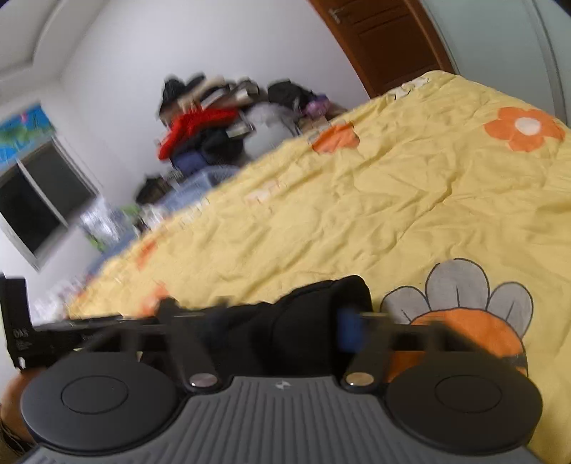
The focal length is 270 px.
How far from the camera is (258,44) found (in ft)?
6.06

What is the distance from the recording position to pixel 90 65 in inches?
75.85

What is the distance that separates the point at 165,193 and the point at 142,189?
0.29m

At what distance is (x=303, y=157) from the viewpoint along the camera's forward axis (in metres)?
0.44

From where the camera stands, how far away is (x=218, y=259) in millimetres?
362

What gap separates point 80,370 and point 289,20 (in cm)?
251.0

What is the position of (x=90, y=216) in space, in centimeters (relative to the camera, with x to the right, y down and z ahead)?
(-190.1, -23.4, 206.7)

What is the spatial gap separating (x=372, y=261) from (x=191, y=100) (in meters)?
2.11

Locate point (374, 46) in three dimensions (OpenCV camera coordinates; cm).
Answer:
(73.6, -162.4, 170.4)

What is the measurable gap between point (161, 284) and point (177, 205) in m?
0.65

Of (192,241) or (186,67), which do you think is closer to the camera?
(192,241)

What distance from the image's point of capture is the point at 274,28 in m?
1.75

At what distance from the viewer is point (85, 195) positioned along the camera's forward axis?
228.9cm

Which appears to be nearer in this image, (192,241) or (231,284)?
(231,284)

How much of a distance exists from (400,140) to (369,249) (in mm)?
174

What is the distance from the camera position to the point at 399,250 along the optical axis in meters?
0.18

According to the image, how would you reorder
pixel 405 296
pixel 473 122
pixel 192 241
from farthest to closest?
pixel 192 241
pixel 473 122
pixel 405 296

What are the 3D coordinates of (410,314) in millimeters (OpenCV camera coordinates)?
(72, 43, 140)

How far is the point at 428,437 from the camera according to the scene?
0.115 ft

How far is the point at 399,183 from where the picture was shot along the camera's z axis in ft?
0.77

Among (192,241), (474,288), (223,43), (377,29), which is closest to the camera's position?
(474,288)

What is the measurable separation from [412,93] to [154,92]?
267.2cm

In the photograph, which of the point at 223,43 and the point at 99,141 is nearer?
the point at 223,43
